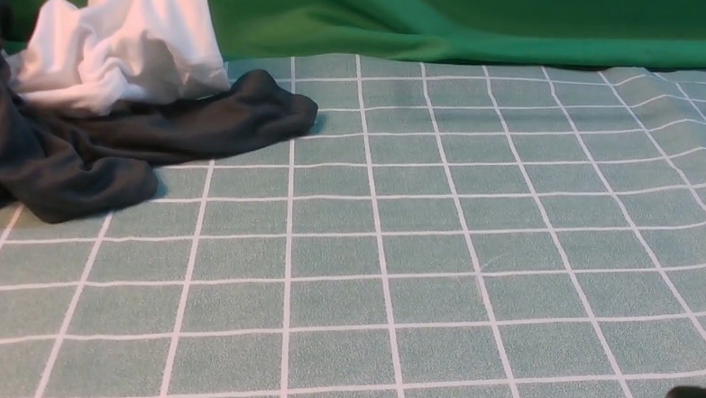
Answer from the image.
- Give me the range from the camera to the spot at pixel (541, 205).
- I'd estimate 18.2 inches.
- From where the camera is, is the spot at pixel (613, 175) the more distant one compared to the spot at pixel (483, 252)?
- Yep.
- Say the depth of the spot at pixel (190, 134).
- Roughly 19.5 inches from the viewpoint.
- depth of the spot at pixel (650, 124)
- Somewhere near 21.8 inches.
- Compute the depth of the spot at pixel (83, 59) in camera coordinates.
- Its depth is about 19.1 inches.
- What's the distance between the spot at pixel (190, 134) and the spot at pixel (650, 124)?
- approx 12.1 inches
